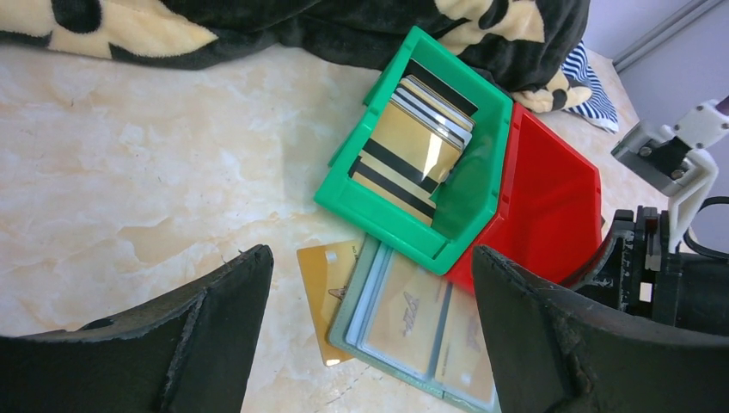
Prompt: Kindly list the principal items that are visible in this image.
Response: The visible items are a green bin, a red bin, flat tan and black items, a dark patterned blanket, a blue and white striped cloth, black gripper fingers, and a black and white mechanical device.

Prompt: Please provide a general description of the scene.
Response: A green bin holding flat tan and black items stands beside a red bin on a pale, marbled surface. More flat items lie in front of the bins, and a dark patterned blanket is bunched up behind them. Two dark gripper fingers extend into view from the bottom of the image, and part of a black and white mechanical device is visible at the right.

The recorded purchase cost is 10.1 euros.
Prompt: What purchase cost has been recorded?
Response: The recorded purchase cost is 10.1 euros.

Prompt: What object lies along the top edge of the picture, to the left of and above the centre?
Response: It is a dark, plush blanket with a tan pattern.

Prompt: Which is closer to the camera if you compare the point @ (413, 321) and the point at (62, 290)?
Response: The point at (62, 290).

